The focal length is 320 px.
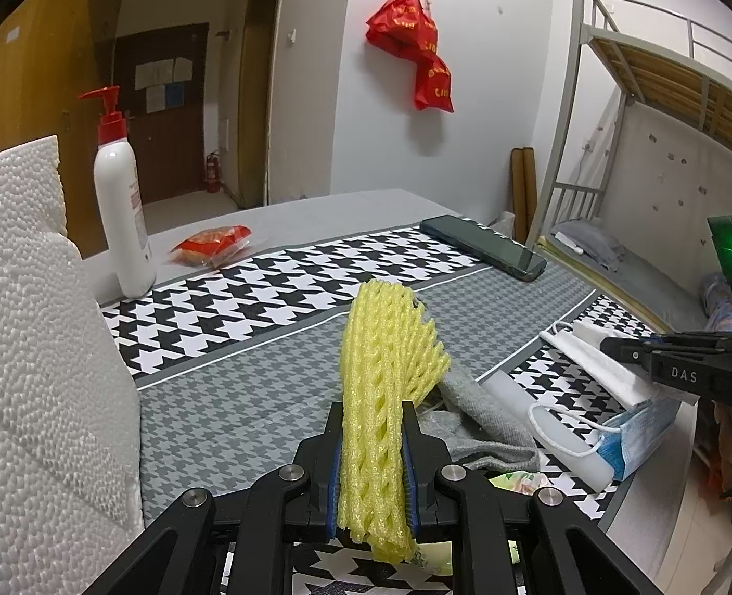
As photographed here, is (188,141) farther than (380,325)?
Yes

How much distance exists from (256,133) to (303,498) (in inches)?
108.55

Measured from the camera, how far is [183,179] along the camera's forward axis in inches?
120.53

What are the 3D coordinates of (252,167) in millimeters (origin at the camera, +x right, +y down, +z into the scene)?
(-948, -1107, 2418)

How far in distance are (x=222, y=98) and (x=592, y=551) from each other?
11.997 ft

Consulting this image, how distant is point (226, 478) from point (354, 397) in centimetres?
9.2

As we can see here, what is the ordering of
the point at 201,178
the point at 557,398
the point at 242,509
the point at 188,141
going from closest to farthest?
the point at 242,509
the point at 557,398
the point at 188,141
the point at 201,178

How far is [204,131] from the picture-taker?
9.543ft

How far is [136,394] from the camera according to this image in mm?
149

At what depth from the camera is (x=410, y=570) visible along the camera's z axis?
0.10 meters

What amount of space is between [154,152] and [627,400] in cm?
391.6

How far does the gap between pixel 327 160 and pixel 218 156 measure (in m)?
2.50

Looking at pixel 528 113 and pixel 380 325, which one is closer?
pixel 380 325

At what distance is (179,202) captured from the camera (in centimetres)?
290.1

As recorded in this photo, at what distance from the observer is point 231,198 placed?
9.601ft

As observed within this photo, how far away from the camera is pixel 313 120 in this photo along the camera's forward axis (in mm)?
1304

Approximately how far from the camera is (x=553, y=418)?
0.17 m

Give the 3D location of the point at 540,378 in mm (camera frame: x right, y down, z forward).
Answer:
(130, 58, 208)

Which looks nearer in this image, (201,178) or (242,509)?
(242,509)

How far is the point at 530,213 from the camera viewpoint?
206.2cm

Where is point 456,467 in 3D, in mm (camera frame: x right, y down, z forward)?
(24, 45, 74)

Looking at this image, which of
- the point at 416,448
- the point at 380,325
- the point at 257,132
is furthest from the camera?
the point at 257,132

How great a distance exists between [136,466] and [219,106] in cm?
367.4
